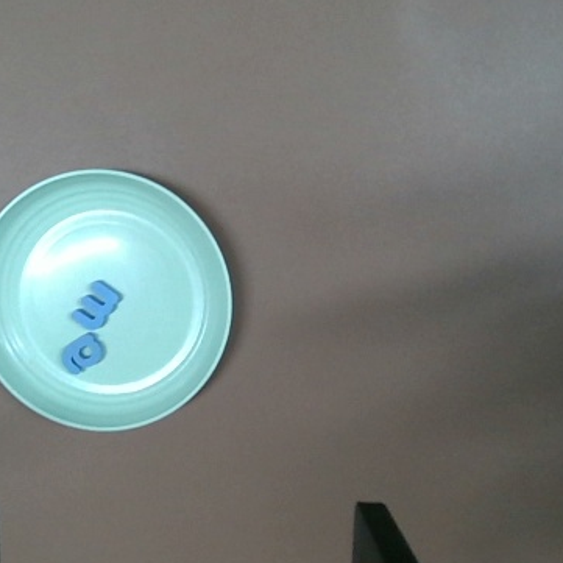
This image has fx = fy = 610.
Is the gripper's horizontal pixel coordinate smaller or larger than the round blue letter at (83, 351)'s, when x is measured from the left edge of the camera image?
larger
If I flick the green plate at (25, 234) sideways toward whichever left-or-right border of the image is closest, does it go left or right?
left
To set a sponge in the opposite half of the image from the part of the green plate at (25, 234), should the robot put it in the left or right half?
right
